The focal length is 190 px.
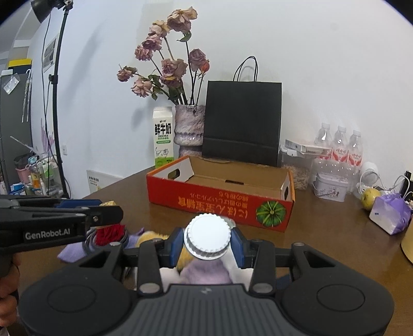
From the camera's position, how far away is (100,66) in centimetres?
85.5

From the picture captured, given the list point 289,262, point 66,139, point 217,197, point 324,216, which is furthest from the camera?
point 66,139

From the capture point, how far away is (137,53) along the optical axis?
20.90 inches

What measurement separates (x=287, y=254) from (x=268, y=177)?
0.484m

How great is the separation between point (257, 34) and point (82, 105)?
1.140 m

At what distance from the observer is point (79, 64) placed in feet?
3.008

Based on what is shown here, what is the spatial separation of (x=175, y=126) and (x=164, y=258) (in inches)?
24.94

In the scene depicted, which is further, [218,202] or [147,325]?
[218,202]

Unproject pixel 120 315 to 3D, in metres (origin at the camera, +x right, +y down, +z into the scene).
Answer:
(-0.024, 0.036, 0.040)

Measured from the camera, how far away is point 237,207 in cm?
37.0

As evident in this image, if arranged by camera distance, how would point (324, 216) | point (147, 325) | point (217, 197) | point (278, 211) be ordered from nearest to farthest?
point (147, 325), point (278, 211), point (217, 197), point (324, 216)

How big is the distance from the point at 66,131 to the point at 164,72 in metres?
1.207

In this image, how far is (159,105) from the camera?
79.3cm

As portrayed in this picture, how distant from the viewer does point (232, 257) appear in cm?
21.3

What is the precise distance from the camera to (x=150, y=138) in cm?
87.4

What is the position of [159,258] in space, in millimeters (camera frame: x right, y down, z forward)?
(-24, 37, 91)

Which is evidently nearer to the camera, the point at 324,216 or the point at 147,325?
the point at 147,325

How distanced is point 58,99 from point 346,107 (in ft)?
6.274

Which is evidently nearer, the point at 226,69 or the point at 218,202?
the point at 218,202

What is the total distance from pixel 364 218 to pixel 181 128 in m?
0.645

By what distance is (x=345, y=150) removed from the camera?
508 millimetres

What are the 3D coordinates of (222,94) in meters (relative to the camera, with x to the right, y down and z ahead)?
(0.048, -0.298, 0.569)

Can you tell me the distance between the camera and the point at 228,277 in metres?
0.210
